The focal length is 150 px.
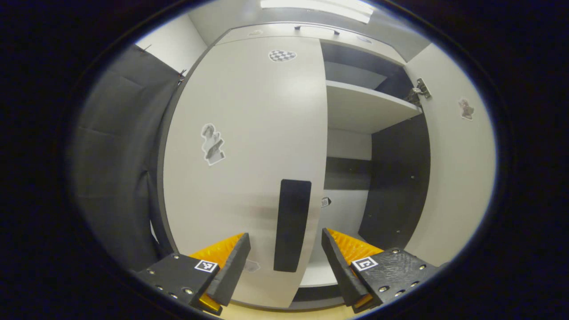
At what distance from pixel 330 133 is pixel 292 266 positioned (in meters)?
0.45

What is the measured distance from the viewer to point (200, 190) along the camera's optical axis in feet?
0.60

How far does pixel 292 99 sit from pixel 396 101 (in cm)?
23.7

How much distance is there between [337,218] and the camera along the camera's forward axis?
457 mm

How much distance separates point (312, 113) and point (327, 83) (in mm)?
104

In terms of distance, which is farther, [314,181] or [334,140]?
[334,140]

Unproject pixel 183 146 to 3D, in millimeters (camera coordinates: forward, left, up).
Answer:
(187, 163, 29)

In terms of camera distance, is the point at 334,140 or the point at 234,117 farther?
the point at 334,140

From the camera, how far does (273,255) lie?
0.17 meters

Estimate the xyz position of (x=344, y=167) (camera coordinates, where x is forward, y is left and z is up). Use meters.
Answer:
(0.463, -0.212, -0.023)

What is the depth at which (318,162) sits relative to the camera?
17.9 cm

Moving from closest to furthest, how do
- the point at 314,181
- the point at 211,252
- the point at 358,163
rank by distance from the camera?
the point at 211,252
the point at 314,181
the point at 358,163

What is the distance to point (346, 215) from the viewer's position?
458 mm

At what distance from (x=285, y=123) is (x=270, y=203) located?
0.402 feet

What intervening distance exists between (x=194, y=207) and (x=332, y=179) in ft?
1.36

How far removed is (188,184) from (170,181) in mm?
47

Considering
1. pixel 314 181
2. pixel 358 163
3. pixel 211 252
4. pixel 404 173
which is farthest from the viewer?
pixel 358 163

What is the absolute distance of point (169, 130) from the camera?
0.19 meters

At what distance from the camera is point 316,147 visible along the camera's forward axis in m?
0.18

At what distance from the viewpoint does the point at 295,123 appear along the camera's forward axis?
184mm

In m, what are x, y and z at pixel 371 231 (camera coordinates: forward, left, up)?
(0.373, -0.308, -0.279)

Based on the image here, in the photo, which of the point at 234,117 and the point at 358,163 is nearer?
the point at 234,117

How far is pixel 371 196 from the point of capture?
428 millimetres
